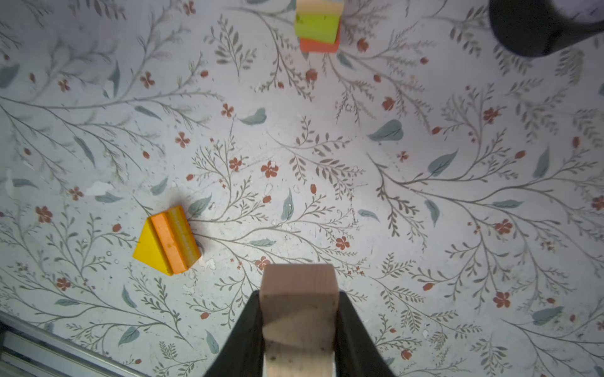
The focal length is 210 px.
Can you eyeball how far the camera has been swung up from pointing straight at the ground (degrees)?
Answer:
10
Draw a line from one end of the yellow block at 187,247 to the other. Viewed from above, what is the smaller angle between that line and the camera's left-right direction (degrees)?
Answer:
71
